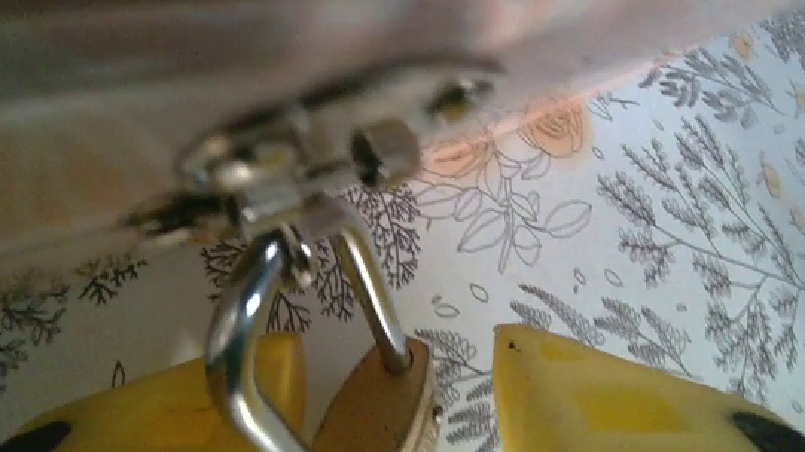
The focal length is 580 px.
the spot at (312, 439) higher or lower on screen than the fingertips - lower
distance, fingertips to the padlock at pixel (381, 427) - 1.1 cm
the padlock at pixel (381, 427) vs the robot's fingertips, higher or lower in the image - lower
